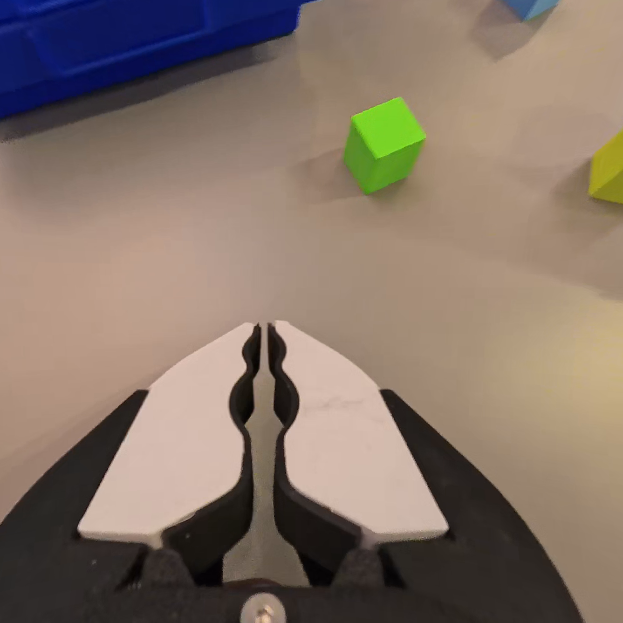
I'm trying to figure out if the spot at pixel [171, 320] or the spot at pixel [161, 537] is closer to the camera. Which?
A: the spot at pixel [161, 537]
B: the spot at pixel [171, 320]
A
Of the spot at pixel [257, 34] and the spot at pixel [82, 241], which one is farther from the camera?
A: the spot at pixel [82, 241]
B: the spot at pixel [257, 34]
B
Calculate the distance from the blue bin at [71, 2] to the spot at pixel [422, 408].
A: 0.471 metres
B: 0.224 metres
B
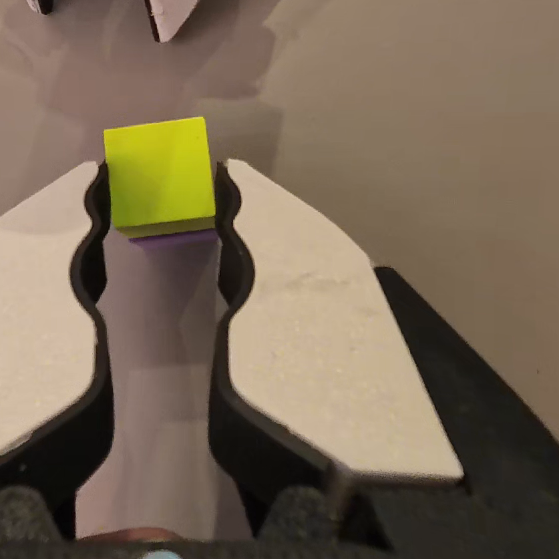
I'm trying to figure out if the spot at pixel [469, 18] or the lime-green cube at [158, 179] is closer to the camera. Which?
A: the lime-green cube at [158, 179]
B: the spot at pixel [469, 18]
A
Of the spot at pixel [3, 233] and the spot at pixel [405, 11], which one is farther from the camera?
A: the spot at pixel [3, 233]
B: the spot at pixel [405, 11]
B
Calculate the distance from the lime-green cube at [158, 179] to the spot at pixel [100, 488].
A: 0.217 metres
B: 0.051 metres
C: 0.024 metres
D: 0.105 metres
D
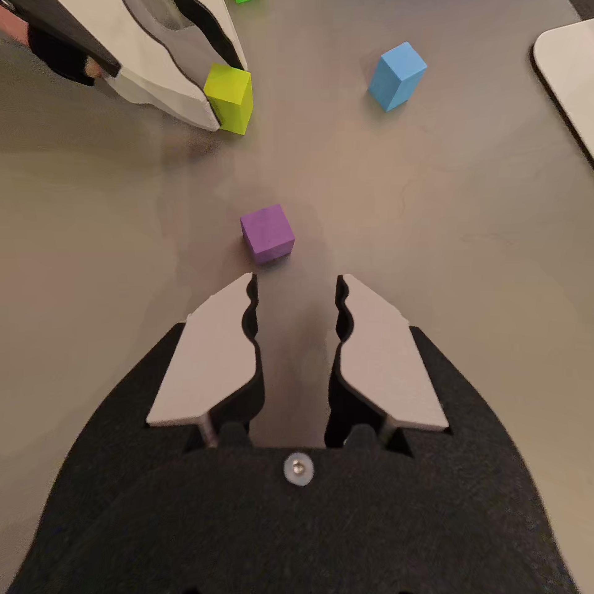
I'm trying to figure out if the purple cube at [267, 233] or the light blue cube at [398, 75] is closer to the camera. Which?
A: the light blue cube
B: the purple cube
B
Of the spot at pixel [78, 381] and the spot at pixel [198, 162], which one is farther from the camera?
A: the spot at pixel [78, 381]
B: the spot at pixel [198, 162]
B
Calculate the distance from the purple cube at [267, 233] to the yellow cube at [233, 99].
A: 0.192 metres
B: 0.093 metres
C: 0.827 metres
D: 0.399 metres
B
